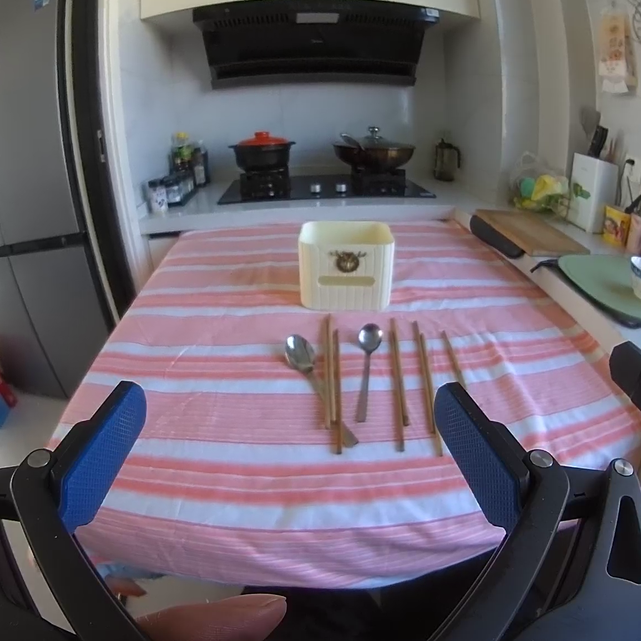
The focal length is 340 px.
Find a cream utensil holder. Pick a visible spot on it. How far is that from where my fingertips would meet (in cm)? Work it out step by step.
Where the fingertips would meet: pixel (288, 376), depth: about 13.1 cm
Cream utensil holder: pixel (346, 261), depth: about 55.5 cm
Forward = object depth - fingertip depth = 55.5 - 13.1 = 42.4 cm
Right of the fingertips: about 9.3 cm
Down from the fingertips: about -7.6 cm
Total distance = sqrt(forward^2 + right^2 + down^2) = sqrt(42.4^2 + 9.3^2 + (-7.6)^2) = 44.1 cm
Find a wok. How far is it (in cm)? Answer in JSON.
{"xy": [379, 154], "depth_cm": 110.3}
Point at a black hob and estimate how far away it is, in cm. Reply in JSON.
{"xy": [253, 186], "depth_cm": 120.6}
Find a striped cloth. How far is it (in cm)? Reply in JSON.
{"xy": [231, 486], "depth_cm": 30.5}
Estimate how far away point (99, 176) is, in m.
0.867
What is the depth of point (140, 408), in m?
0.103
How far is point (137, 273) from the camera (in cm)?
103.2
